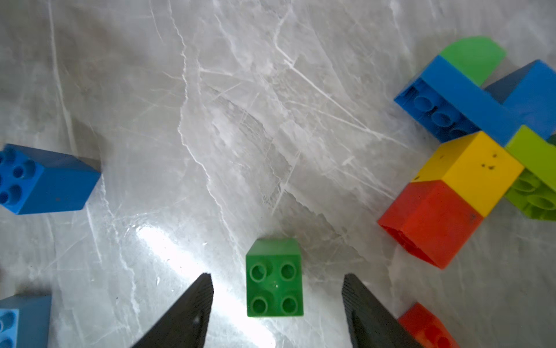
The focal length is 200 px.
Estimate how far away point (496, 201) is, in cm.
11.5
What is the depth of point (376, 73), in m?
0.16
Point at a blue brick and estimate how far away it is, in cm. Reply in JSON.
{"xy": [47, 181], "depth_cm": 12.8}
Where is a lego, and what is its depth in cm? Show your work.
Location: (273, 257)
Edges: (246, 278), (301, 277)
Apparent size = √((301 - 246)² + (278 - 277)²) = 55 px
Real size ≈ 3.0 cm
Distance = focal length × real size / apparent size = 200 × 3.0 / 55 = 10.9 cm
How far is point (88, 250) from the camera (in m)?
0.15
